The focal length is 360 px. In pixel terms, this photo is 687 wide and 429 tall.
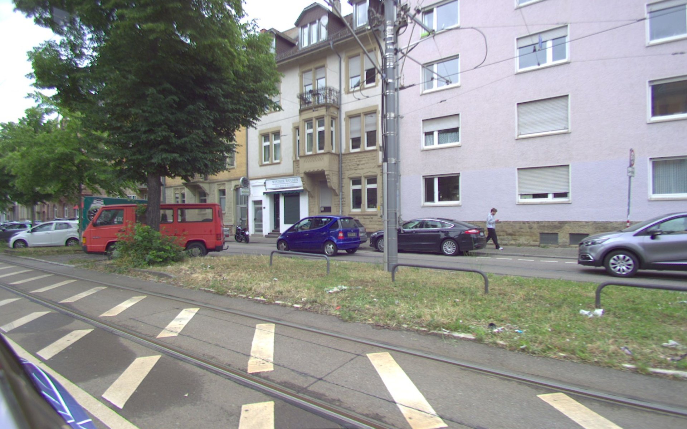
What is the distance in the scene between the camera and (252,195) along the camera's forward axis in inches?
1046

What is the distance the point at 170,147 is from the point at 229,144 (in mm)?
3197

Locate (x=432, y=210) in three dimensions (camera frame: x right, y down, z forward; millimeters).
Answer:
(4883, -130, 18412)

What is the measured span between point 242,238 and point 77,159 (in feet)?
30.3

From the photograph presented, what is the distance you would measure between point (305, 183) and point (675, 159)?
56.6ft

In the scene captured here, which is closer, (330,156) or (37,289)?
(37,289)

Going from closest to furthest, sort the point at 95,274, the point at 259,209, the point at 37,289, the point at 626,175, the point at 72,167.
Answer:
the point at 37,289, the point at 95,274, the point at 626,175, the point at 72,167, the point at 259,209

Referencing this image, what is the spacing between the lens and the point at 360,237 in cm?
1342

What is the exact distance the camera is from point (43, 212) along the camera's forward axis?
5410 cm

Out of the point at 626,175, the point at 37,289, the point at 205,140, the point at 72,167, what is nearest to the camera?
the point at 37,289

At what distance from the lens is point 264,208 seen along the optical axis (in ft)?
84.1

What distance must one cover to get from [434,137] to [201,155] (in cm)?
1216

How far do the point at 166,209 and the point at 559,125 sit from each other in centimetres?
1606

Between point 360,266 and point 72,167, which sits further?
point 72,167

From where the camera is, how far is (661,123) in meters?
13.3

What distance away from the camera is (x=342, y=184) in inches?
854

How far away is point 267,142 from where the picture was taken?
86.6 ft

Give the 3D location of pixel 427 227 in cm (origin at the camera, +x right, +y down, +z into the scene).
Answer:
(354, 53, 1418)

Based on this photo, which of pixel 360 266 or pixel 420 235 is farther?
pixel 420 235

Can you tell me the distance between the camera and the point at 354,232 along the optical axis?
13190 mm

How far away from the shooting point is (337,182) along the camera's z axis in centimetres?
2178

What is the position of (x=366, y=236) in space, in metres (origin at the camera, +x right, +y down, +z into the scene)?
(1.10, 0.88, 13.80)

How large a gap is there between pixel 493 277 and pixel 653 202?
10.2m
